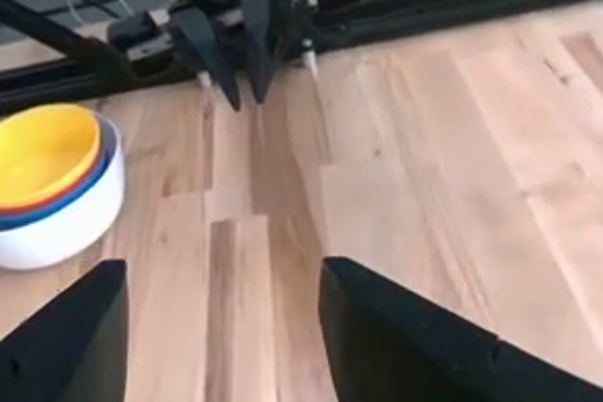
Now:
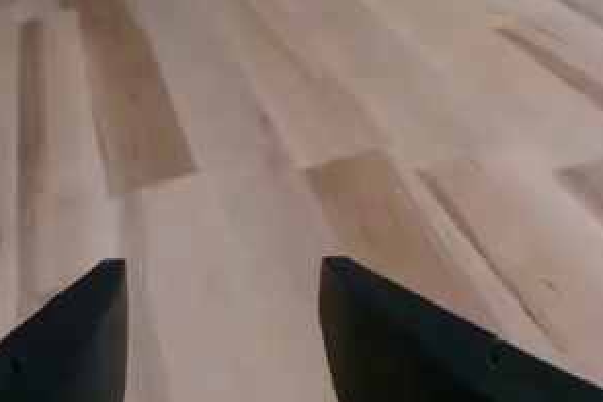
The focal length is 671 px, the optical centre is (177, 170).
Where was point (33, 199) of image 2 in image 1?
out of view
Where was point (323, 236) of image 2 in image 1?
out of view
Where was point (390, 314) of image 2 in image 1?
on the gripper
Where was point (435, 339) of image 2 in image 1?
on the gripper
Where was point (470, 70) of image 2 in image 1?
out of view
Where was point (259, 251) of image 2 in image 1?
out of view
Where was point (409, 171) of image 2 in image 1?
out of view
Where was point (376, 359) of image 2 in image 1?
on the gripper
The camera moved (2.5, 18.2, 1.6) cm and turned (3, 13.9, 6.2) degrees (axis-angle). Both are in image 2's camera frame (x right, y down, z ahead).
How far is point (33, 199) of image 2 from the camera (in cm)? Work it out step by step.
Match in image 1: out of view, so can't triangulate
Depth by eye ≈ 33.2 cm
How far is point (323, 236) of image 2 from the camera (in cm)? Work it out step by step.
Match in image 1: out of view, so can't triangulate
Depth by eye ≈ 27.4 cm
